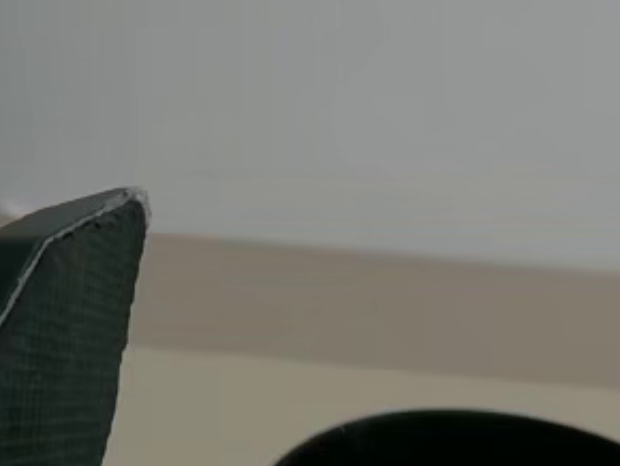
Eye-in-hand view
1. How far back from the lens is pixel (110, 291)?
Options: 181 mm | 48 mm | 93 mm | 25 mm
93 mm
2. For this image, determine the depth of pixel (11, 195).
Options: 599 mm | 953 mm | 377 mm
599 mm
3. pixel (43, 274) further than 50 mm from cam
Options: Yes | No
Yes
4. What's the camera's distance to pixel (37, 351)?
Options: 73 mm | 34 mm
73 mm
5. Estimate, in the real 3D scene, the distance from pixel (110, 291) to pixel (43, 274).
18 mm
